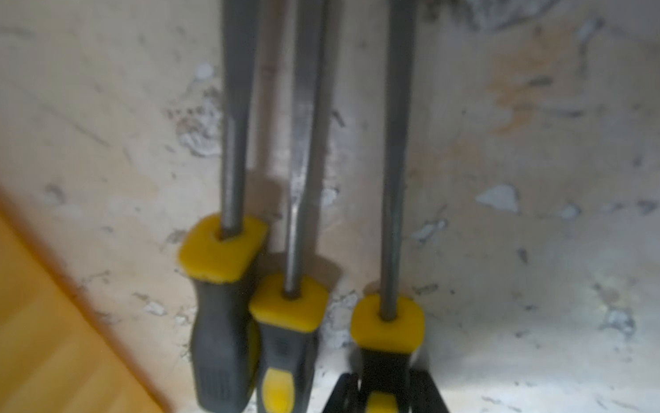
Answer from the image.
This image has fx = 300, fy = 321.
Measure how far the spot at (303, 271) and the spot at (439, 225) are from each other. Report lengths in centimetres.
3.4 centimetres
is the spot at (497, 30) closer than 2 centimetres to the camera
no
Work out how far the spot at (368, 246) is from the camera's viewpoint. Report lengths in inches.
2.6 inches
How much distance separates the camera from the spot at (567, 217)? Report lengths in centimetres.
5.0 centimetres
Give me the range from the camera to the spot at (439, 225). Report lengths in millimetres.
58 millimetres
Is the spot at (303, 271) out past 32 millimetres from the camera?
yes
